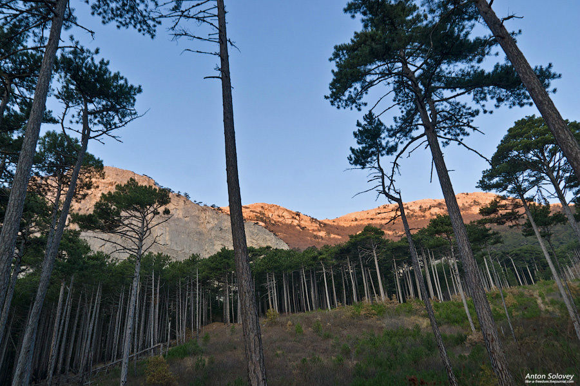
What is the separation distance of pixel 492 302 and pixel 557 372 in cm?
1767

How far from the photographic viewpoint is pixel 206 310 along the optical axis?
38.6 metres

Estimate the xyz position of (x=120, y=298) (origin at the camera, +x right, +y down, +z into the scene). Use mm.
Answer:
(-17165, 10683, 25766)

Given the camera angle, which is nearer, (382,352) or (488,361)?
(488,361)

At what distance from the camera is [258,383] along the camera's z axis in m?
4.06

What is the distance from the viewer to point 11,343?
24.3m

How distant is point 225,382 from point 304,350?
235 inches

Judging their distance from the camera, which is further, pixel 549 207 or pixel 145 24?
pixel 549 207

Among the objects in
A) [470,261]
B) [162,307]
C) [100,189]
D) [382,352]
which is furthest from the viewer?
[100,189]

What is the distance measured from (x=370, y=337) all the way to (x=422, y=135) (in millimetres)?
13048

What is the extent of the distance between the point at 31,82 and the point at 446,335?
72.7 ft

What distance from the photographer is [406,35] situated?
23.4ft

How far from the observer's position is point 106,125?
1131 cm

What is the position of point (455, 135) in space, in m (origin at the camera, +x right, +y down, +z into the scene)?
(6.17, -2.16, 9.48)

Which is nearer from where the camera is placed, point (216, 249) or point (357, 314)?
point (357, 314)

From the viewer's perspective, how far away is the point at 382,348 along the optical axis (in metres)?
13.2

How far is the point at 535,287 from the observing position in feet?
86.5

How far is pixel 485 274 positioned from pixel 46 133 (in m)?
55.6

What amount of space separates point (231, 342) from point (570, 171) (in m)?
22.6

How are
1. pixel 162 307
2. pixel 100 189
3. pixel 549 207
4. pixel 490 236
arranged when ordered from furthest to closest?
pixel 100 189 → pixel 162 307 → pixel 490 236 → pixel 549 207

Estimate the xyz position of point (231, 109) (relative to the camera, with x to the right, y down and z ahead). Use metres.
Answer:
(-1.45, -2.06, 6.32)

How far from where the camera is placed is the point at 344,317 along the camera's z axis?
22688 mm

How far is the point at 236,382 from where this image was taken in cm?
998
